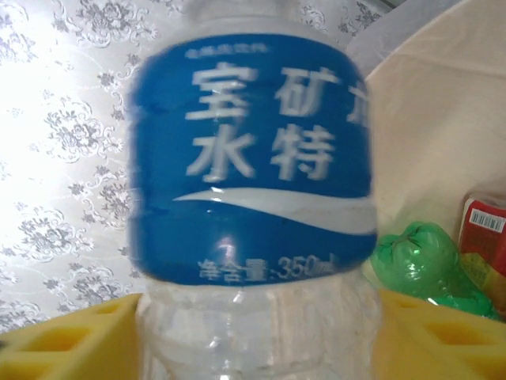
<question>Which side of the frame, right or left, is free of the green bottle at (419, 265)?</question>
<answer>left</answer>
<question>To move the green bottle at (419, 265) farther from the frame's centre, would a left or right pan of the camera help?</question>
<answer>left</answer>
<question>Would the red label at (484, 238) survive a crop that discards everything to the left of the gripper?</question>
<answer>yes</answer>
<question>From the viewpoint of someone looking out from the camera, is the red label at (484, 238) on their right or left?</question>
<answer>right</answer>
